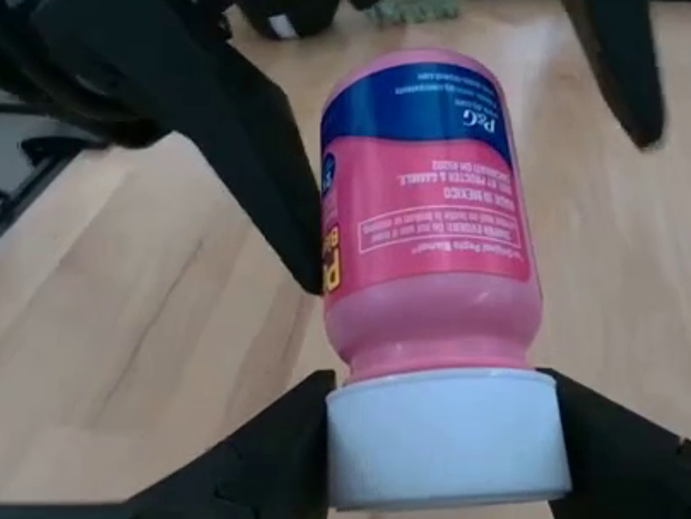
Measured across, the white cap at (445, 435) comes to 1.8 centimetres.
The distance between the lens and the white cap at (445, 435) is 7.3 centimetres.
